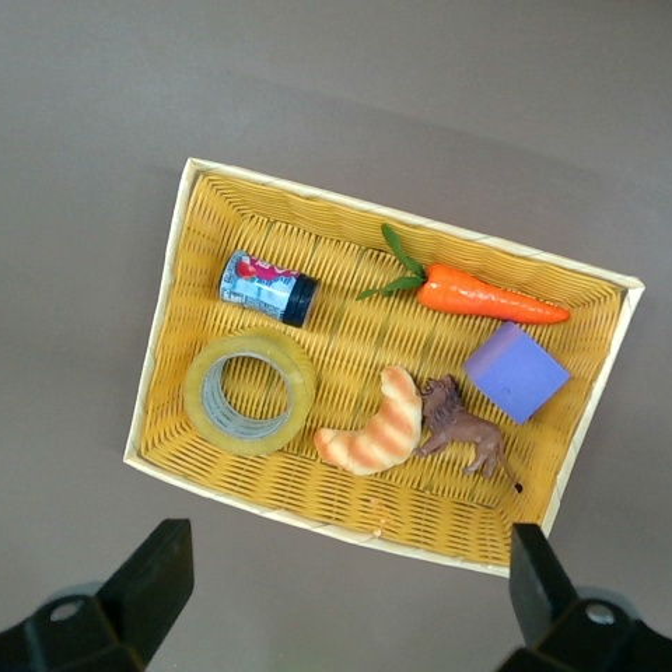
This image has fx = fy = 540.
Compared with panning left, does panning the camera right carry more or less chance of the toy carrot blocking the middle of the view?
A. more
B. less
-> A.
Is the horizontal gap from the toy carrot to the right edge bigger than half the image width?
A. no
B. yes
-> A.
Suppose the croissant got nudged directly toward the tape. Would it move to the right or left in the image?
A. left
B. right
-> A.
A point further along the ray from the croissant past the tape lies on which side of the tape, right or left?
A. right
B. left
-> B.
